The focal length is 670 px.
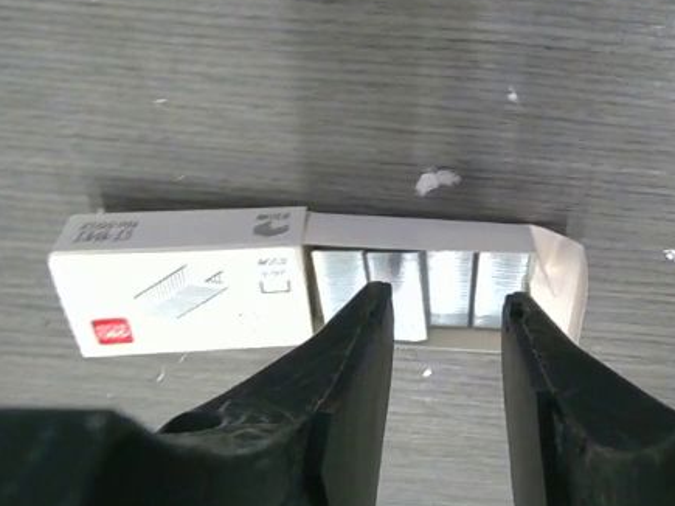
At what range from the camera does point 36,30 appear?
0.151 m

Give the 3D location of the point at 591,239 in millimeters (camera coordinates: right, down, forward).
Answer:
(62, -3, 156)

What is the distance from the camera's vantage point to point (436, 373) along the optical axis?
191 millimetres

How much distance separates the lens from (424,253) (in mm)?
154

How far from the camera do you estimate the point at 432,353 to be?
0.612 ft

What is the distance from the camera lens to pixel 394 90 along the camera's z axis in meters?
0.143

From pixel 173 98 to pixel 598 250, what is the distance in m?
0.105

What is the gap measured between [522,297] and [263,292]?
61 mm

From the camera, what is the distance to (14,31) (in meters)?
0.152

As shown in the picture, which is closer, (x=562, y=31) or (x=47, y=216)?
(x=562, y=31)

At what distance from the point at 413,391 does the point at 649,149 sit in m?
0.097

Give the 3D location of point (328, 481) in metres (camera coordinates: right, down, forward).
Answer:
(-0.001, 0.027, 0.082)

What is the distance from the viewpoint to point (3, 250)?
0.620ft

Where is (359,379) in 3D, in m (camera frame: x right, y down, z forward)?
(0.004, 0.019, 0.103)

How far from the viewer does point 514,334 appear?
0.115 m

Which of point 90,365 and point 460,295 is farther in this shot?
point 90,365

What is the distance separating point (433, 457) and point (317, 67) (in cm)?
12.9

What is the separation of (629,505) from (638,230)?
0.120 m

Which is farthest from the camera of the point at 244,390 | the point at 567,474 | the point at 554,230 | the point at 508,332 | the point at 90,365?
the point at 90,365

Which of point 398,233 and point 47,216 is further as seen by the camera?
point 47,216

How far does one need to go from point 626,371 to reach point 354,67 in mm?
112

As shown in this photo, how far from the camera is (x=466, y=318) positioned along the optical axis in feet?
0.548

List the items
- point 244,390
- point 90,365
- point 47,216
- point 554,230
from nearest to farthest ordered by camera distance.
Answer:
point 244,390 < point 554,230 < point 47,216 < point 90,365
